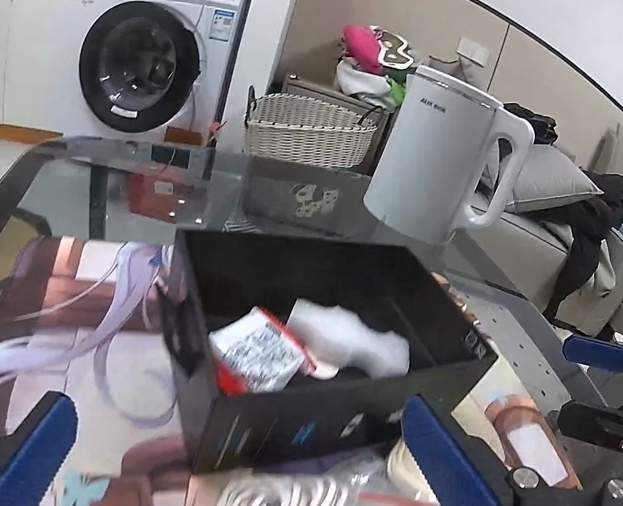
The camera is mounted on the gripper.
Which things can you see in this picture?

There is an open black box with small items in it, a white kettle, a glass table, a coiled white cable, a woven basket, a washing machine, a pillow and some clothes.

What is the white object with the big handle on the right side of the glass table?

It is a white electric kettle.

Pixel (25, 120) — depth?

~130.4 cm

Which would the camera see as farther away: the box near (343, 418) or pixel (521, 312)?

pixel (521, 312)

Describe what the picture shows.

An open black box holding a red and white packet and a white item sits on a glass table near a white kettle, with a washing machine, a woven basket and a sofa in the background and blue-padded gripper fingers at the edges.

